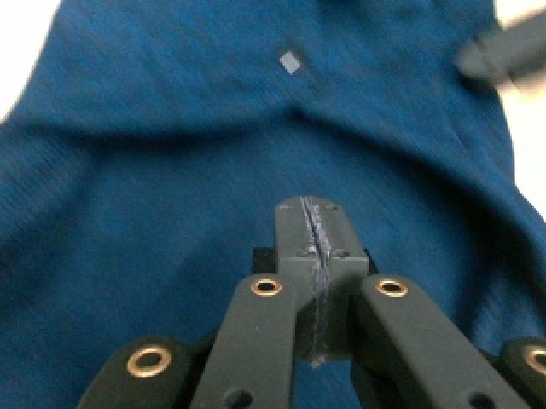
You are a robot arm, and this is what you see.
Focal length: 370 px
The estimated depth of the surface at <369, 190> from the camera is 15.0 cm.
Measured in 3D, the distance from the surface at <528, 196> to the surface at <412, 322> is 13.7 cm.
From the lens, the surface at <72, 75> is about 15.3 cm away.
